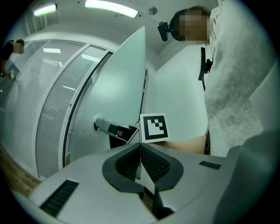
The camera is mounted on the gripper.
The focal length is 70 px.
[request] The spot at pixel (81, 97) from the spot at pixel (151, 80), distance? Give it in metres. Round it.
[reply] 1.21 metres
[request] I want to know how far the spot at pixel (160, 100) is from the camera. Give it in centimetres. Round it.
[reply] 108 centimetres
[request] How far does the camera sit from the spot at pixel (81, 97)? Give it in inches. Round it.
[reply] 24 inches
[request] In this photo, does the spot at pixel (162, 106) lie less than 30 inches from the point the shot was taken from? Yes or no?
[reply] No
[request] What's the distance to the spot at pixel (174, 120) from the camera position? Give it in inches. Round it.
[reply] 29 inches
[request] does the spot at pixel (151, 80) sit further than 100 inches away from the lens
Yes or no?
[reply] No
